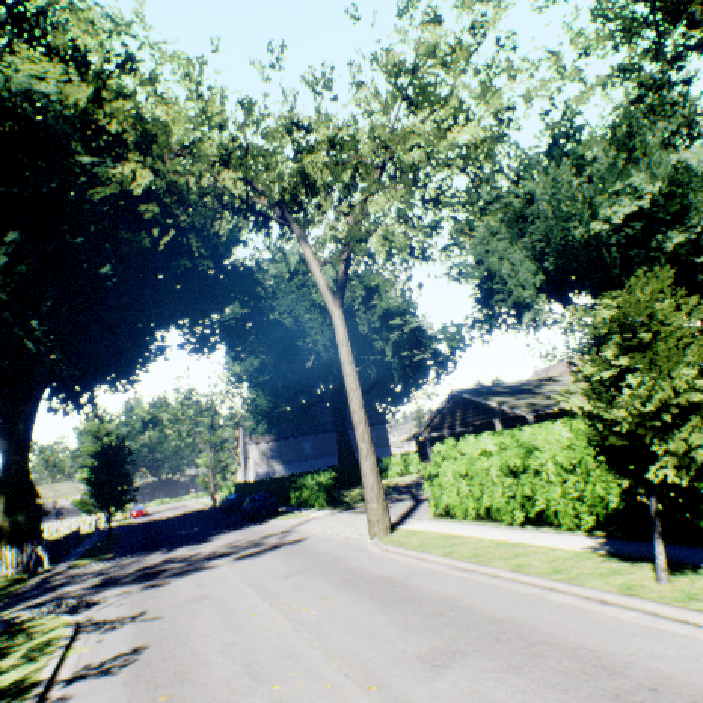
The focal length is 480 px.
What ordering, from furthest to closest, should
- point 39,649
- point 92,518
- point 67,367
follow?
point 92,518
point 67,367
point 39,649

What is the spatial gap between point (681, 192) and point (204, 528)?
37.0m

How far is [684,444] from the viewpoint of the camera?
7.27 metres

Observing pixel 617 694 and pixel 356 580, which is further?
pixel 356 580

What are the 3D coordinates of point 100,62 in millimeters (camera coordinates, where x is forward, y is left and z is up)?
(16590, 8970, 10279)

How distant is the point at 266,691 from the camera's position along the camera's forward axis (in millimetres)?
6909

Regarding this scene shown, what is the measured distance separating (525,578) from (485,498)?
6980 millimetres

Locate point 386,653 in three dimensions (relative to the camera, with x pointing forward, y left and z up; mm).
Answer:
(7548, -523, -4664)

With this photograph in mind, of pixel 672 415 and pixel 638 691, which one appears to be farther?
pixel 672 415

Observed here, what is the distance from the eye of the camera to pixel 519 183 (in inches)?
1470

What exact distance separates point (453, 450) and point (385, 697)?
14.2 metres

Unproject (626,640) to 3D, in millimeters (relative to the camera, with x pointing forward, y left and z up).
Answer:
(6795, -3703, -3909)

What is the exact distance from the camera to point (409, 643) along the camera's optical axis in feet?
25.6

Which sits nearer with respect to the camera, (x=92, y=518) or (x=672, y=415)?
(x=672, y=415)

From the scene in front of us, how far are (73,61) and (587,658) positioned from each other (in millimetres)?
29555

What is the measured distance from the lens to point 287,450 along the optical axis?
6555 centimetres

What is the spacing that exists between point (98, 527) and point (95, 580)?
41137mm

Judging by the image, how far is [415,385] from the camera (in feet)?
198

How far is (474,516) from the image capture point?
688 inches

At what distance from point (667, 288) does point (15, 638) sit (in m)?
16.1

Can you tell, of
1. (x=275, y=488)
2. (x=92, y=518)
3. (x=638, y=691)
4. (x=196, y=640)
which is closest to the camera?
(x=638, y=691)

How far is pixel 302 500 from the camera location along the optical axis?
3500 cm

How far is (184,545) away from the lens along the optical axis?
25416mm
